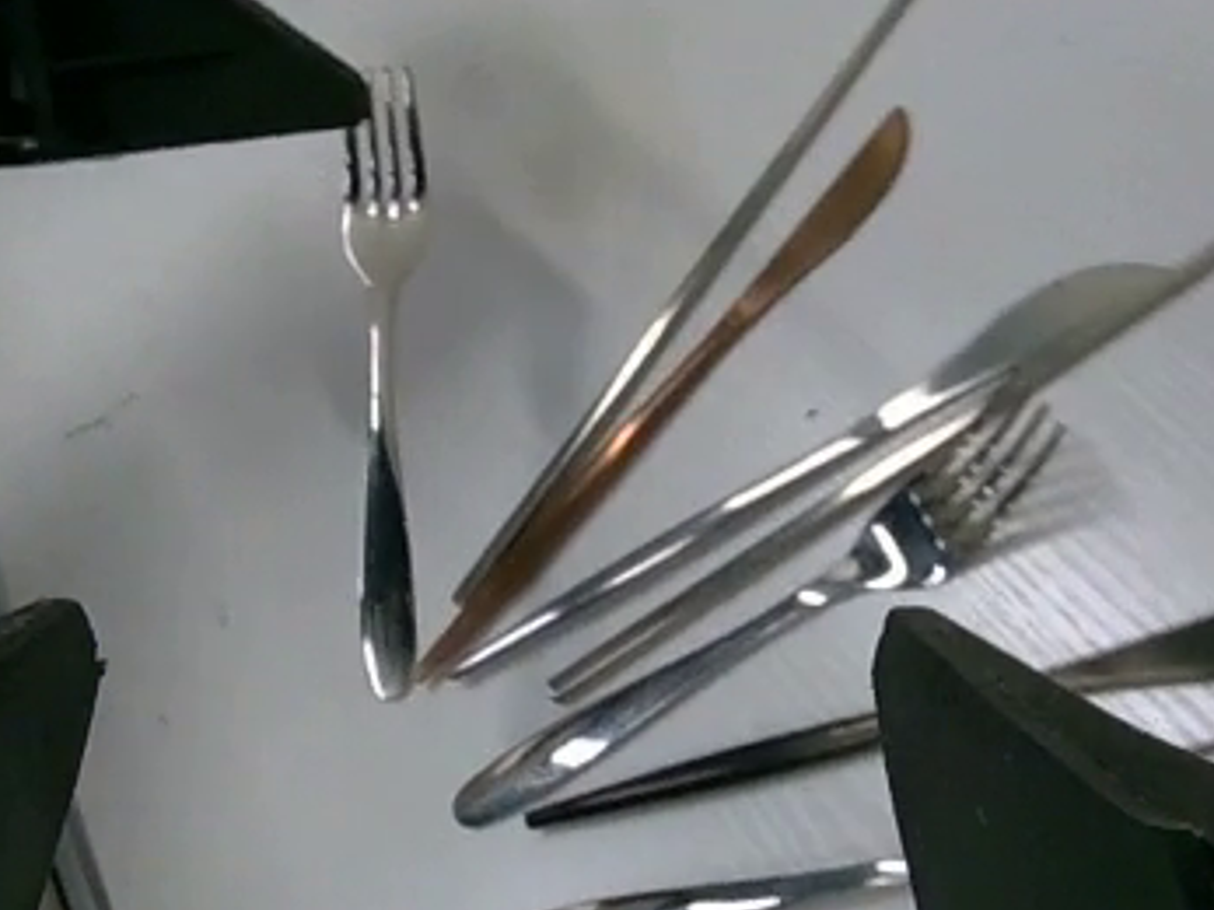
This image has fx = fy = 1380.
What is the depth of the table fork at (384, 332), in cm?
39.0
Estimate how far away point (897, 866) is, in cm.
30.8
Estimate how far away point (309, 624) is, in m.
0.438
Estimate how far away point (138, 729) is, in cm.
46.4
